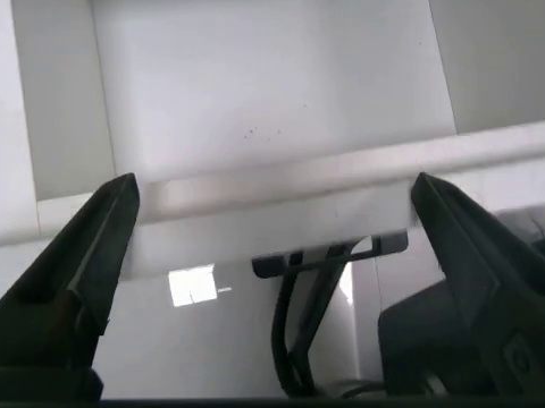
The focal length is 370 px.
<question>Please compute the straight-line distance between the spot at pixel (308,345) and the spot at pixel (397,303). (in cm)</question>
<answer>I get 12.4 centimetres.</answer>
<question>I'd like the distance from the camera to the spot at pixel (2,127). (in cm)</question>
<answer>Somewhere near 14.8 centimetres.</answer>
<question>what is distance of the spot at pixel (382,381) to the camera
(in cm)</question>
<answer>The depth is 46.6 centimetres.</answer>
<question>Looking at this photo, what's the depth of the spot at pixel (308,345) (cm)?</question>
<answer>Maybe 45.0 centimetres.</answer>
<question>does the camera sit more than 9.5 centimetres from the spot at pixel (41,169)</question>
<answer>yes</answer>
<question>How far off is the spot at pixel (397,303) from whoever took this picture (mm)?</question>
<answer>I'd estimate 469 millimetres.</answer>
